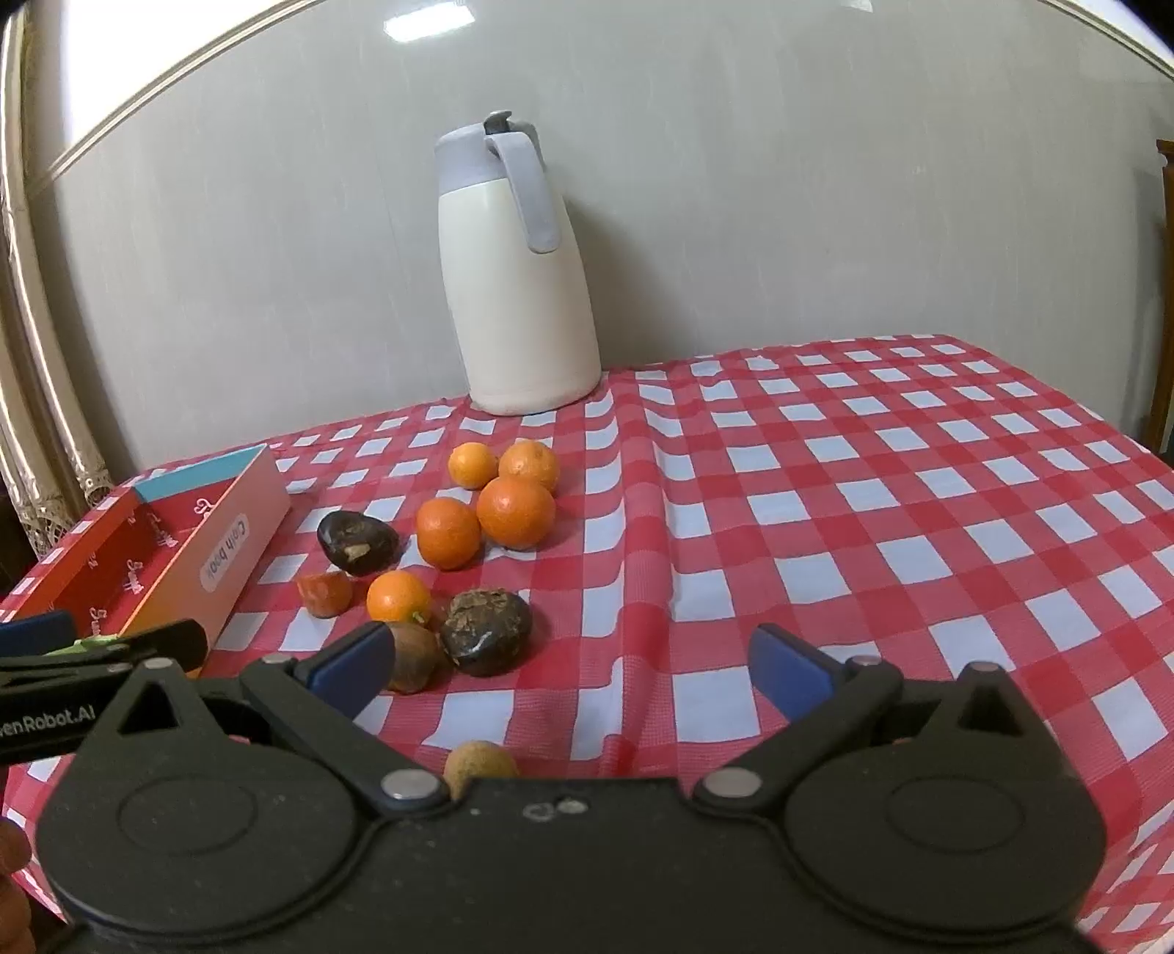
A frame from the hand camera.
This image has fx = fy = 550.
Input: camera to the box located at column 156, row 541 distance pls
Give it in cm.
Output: 39.9 centimeters.
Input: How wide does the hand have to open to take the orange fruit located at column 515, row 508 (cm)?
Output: 4.3 centimeters.
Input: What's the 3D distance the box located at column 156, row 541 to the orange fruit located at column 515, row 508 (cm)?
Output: 37.5 centimeters.
